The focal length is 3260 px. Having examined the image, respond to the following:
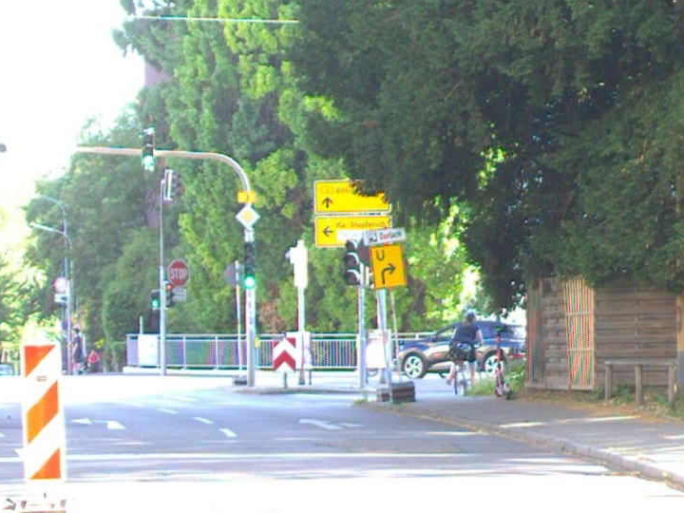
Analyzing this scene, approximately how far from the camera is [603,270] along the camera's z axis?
160 feet

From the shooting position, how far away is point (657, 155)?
4456cm

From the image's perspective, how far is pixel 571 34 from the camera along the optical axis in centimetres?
4409

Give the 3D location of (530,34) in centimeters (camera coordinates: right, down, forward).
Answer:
(255, -299, 4412)

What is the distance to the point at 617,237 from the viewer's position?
4545 centimetres

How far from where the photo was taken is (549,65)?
44183mm

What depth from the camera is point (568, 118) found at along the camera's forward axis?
49.5 metres

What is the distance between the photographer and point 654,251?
44.3m

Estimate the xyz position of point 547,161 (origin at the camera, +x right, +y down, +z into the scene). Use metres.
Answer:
(3.20, -1.48, 50.63)

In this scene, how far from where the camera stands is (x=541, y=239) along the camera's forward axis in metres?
55.1

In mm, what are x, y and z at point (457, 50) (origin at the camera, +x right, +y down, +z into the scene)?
(1636, -2903, 46347)

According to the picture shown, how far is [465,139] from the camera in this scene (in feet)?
158
